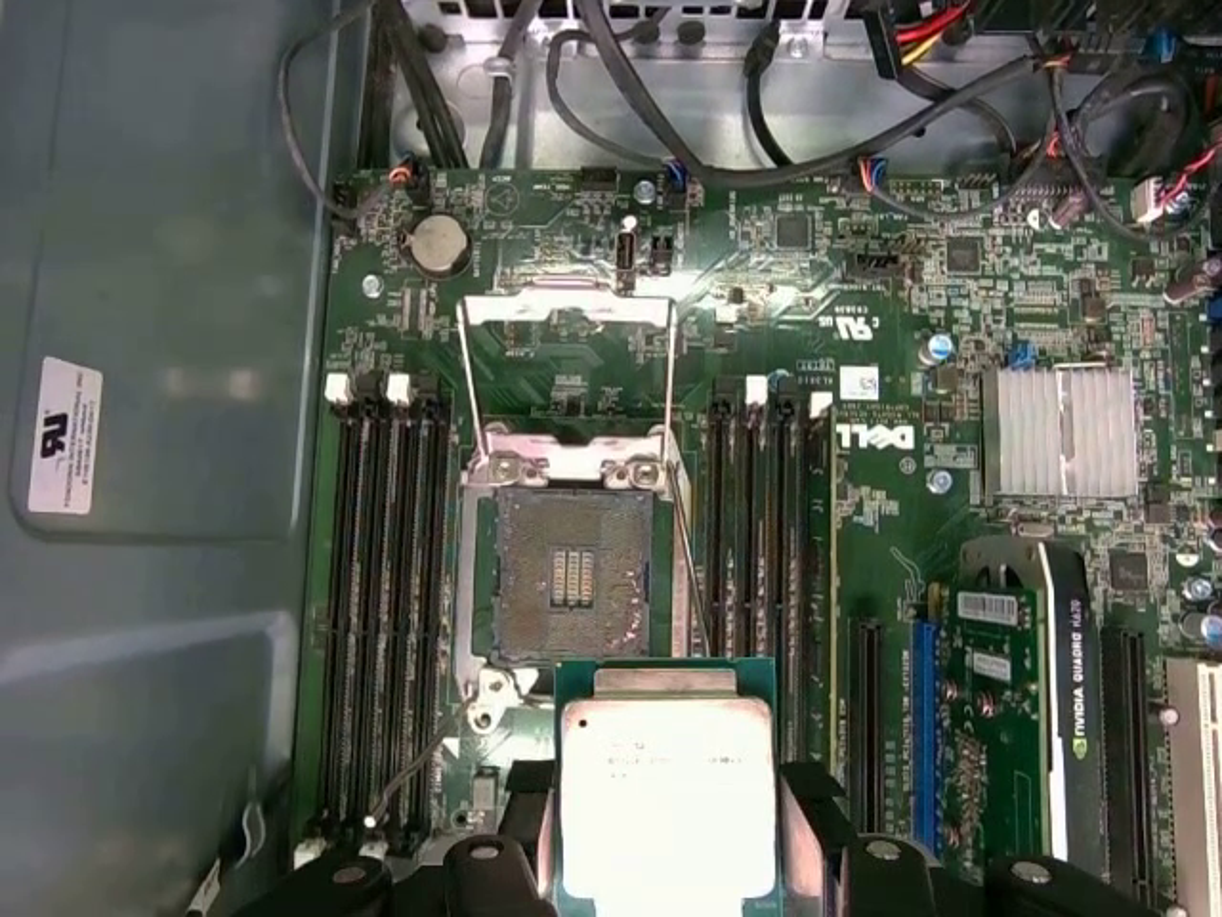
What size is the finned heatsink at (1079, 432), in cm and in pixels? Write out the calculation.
True size ~ 4.7 cm
Opposite edges: (986, 432), (1137, 432)
Apparent size = 1137 - 986 = 151 px
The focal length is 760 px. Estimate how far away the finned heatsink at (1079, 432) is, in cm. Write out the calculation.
Distance from the camera = focal length * true size / apparent size = 760 * 4.7 / 151 = 23.7 cm
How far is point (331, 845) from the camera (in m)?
0.230
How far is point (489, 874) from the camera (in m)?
0.099
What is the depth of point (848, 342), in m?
0.257
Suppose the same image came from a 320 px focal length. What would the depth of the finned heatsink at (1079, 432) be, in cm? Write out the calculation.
Distance from the camera = focal length * true size / apparent size = 320 * 4.7 / 151 = 10.0 cm
